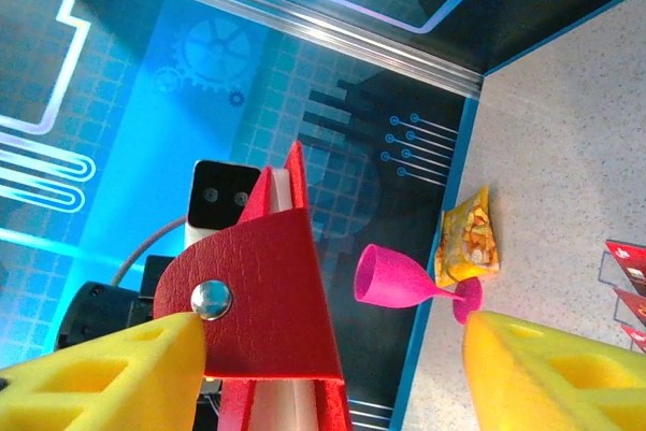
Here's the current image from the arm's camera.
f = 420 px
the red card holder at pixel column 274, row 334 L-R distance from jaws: Left 0.015m
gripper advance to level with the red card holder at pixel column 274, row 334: 0.008m
